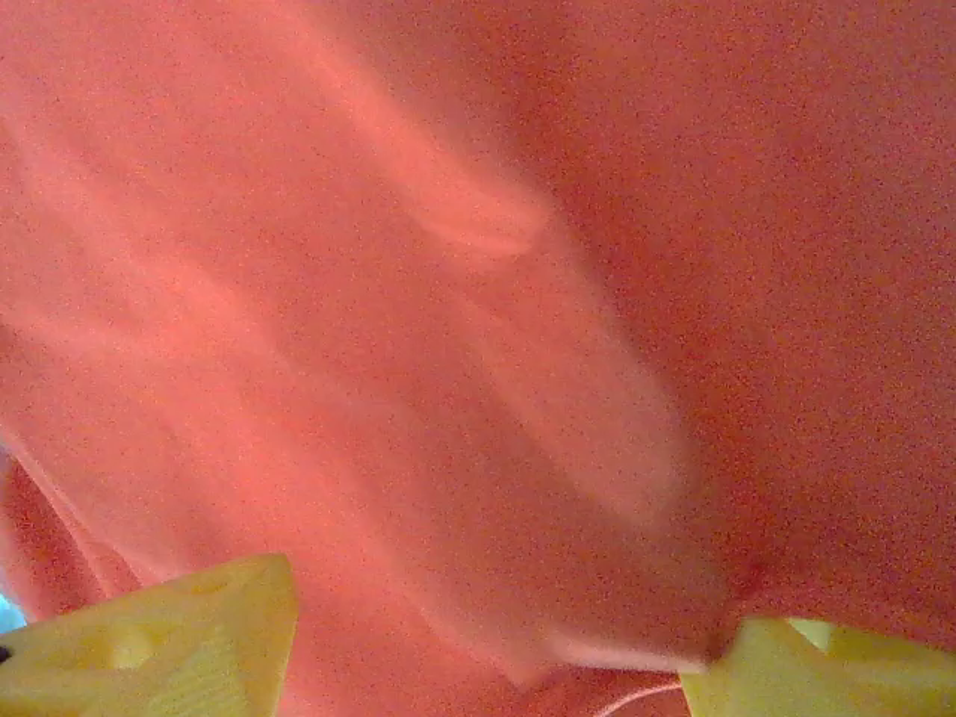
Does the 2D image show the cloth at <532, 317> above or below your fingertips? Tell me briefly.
The cloth at <532, 317> appears above the fingertips in the 2D image.

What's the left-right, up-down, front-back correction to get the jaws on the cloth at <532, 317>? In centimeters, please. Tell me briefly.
0.7 cm to the right, 4.1 cm up and 1.0 cm forward in the gripper frame.

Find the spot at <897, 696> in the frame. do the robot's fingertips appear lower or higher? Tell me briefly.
The robot's fingertips are higher in the frame.

